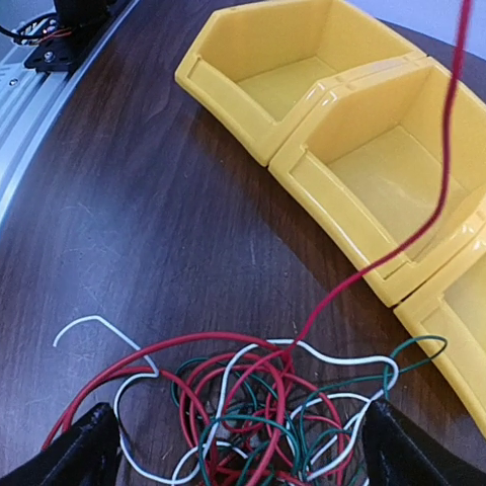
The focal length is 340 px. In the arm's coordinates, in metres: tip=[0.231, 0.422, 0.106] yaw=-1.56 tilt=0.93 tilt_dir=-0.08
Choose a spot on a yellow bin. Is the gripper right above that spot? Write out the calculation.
Yellow bin: pixel (264, 60)
Going straight down, the gripper lands at: (223, 421)
Offset right in the image ~ 0.036 m
Offset up in the image ~ 0.295 m
Image right, in the arm's axes = (cos(yaw), sin(yaw)) = (cos(-1.56), sin(-1.56)) = (0.011, -1.000)
Image up, in the arm's axes = (-sin(yaw), cos(yaw)) = (1.000, 0.011)
Move = offset right * image right + offset up * image up = 0.036 * (0.011, -1.000) + 0.295 * (1.000, 0.011) = (0.295, -0.033) m
Goal = tip + move = (0.231, 0.422) + (0.295, -0.033) = (0.526, 0.389) m
Length of the move = sqrt(0.295**2 + (-0.033)**2) = 0.297 m
Lined up (within 0.02 m)? 0.297 >= 0.02, so no
